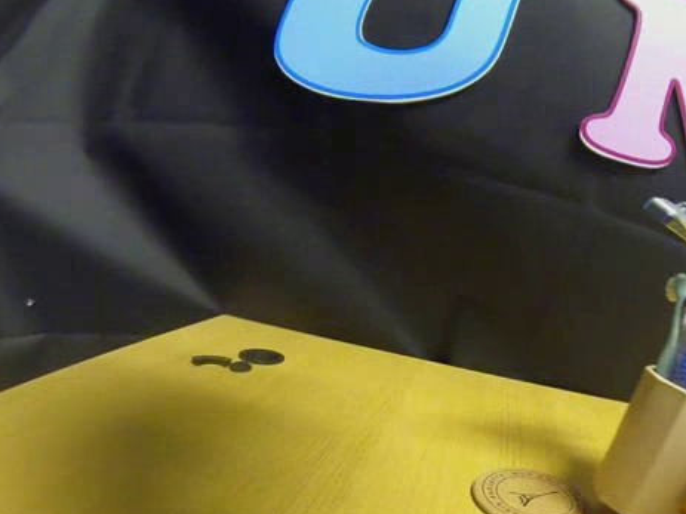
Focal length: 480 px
Query: Measure the straight-line distance from pixel column 400, row 88 to pixel column 265, row 39. [mm]
Result: 203
Query: Is the coaster @ column 531, row 501 at less than 120 millimetres from the camera? Reply YES or NO.
Result: NO
Query: Between the wooden desktop @ column 142, row 502 and the coaster @ column 531, row 501, what's the distance in mm?
Result: 254
Query: What depth would a depth sensor at the camera report for pixel column 265, row 39 in mm?
Result: 554
Query: Checking: how far is pixel column 350, row 387 from pixel column 214, row 473 in mm?
Result: 206
Query: Compare the wooden desktop @ column 142, row 502 with pixel column 111, row 462: which one is closer to the camera?
Result: wooden desktop @ column 142, row 502
Query: Tell me the distance from the viewpoint to pixel column 424, row 313. [mm]
Result: 574
Query: how much further is pixel column 529, row 307 than pixel column 214, row 473 from the cam
[mm]
Result: 257
